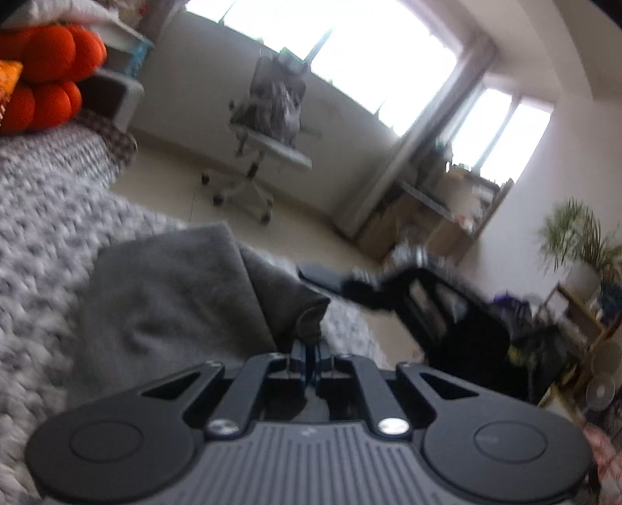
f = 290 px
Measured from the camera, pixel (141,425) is 0.051 metres away.
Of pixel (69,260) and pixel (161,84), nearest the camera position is pixel (69,260).
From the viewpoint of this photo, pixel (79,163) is 0.434 metres away.
